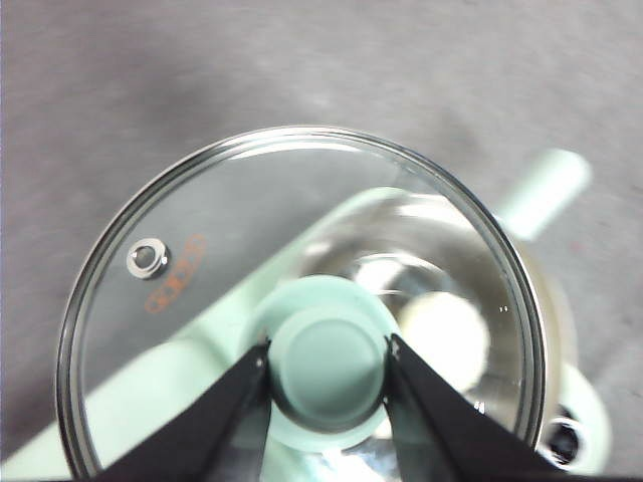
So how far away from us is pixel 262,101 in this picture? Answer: About 40.7 cm.
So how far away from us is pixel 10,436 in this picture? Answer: About 32.4 cm.
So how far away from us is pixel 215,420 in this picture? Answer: About 8.2 cm.
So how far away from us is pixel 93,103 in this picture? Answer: About 38.8 cm.
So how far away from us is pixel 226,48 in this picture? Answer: About 41.5 cm.
